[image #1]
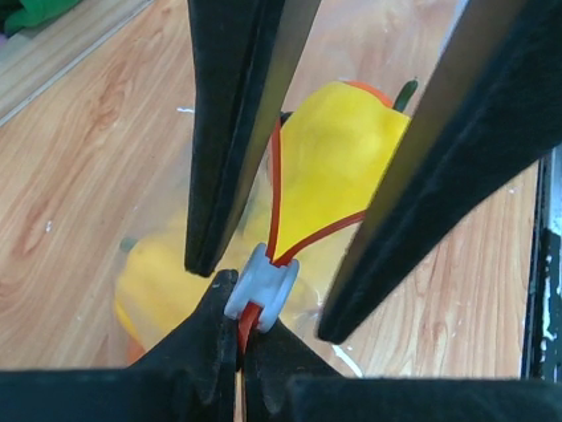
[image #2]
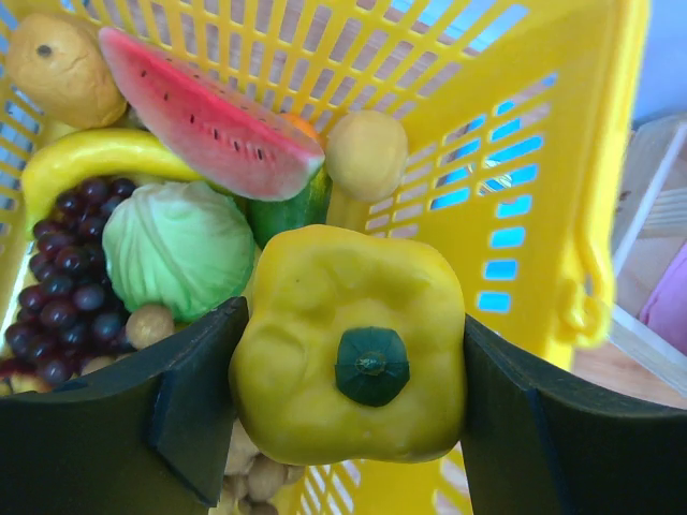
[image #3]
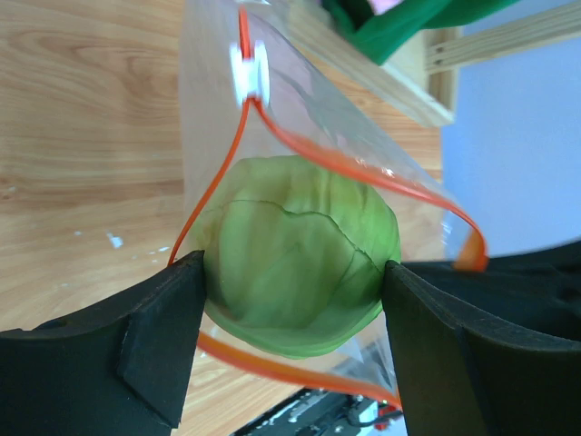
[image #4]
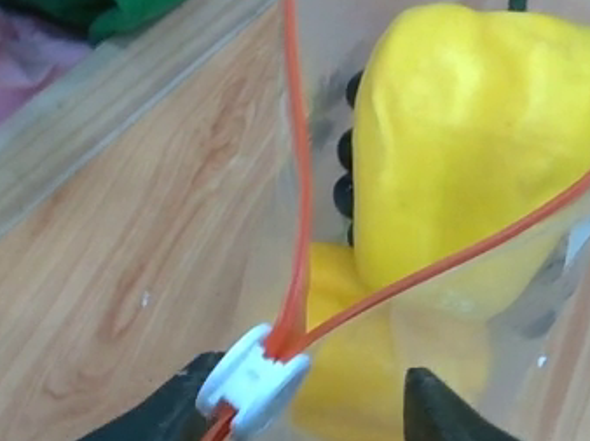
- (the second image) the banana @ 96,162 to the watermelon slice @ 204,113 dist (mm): 103
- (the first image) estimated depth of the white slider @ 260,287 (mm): 99
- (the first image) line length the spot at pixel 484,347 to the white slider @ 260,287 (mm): 309
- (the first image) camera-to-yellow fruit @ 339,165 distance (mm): 199
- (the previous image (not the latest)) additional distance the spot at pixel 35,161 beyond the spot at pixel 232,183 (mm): 119
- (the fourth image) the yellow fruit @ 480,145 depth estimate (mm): 169
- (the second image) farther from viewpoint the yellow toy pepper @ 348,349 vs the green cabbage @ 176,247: green cabbage
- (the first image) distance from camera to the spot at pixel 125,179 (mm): 408
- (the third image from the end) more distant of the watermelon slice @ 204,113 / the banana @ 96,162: banana
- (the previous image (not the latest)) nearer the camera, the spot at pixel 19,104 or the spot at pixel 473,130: spot at pixel 19,104
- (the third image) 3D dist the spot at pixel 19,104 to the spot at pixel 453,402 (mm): 306
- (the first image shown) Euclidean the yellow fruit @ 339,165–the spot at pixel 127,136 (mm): 281
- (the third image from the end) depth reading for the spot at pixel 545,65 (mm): 197
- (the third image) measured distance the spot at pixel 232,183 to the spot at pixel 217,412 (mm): 318
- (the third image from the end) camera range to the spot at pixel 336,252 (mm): 115
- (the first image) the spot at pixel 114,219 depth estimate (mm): 388
